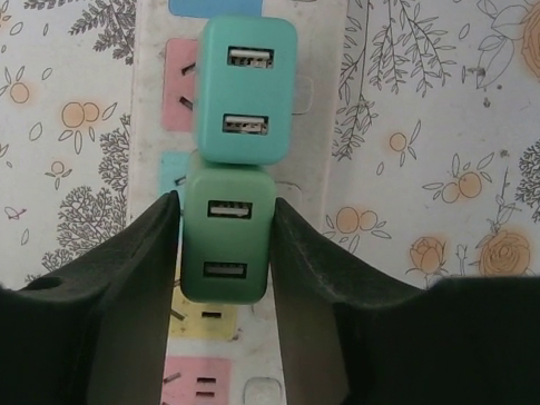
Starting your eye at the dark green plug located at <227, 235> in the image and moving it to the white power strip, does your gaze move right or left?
right
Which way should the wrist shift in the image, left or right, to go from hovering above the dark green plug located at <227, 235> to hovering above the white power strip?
right
